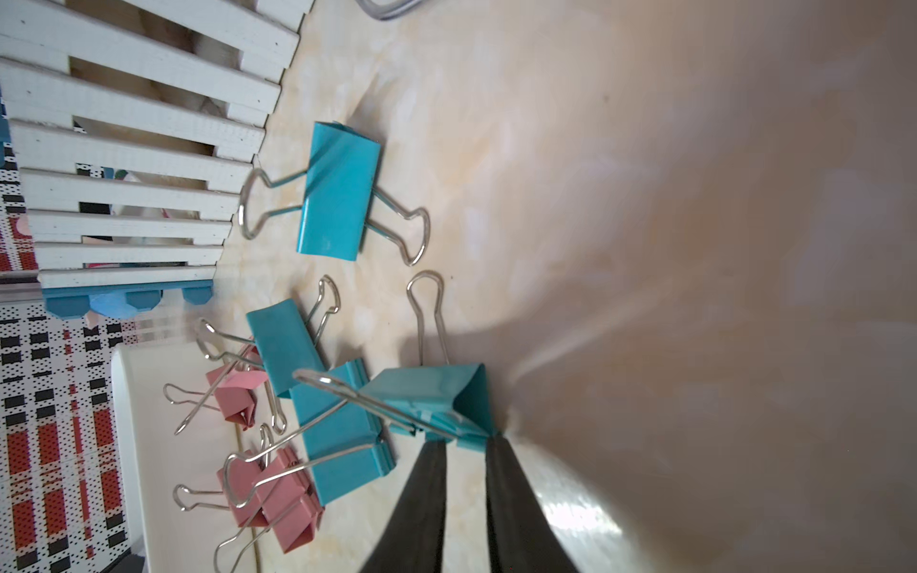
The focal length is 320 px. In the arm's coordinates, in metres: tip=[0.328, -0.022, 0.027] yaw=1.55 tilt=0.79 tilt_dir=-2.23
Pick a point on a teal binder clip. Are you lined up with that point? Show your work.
Teal binder clip: at (342, 168)
Spot straight below the gripper: (486, 448)
Offset right in the image ≈ -0.062 m
Offset up in the image ≈ 0.092 m
Image right, in the arm's axes = (cos(yaw), sin(yaw)) = (cos(1.55), sin(1.55)) = (0.021, 1.000)
Image up, in the arm's axes = (-sin(yaw), cos(yaw)) = (-1.000, 0.021)
Move = offset right × image right + offset up × image up = -0.062 × (0.021, 1.000) + 0.092 × (-1.000, 0.021) = (-0.093, -0.060) m
Goal = tip + move = (0.328, -0.022) + (-0.093, -0.060) = (0.235, -0.082) m
Length of the move = √((-0.093)² + (-0.060)²) = 0.111 m
Lined up (within 0.02 m)? 0.111 ≥ 0.02, so no
